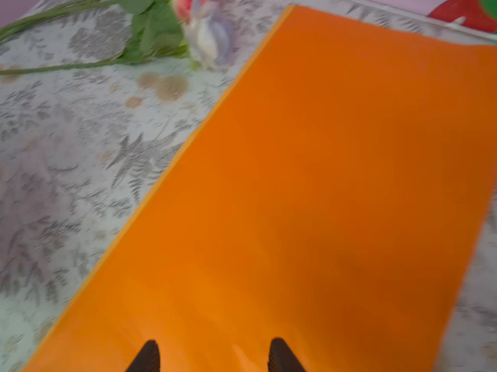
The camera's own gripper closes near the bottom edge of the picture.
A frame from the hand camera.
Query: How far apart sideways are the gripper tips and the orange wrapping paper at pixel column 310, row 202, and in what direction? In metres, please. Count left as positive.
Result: -0.098
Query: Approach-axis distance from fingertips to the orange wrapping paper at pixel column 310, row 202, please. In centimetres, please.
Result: 16.9
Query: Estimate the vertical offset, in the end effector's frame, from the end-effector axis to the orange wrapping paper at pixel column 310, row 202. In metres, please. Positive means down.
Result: 0.024
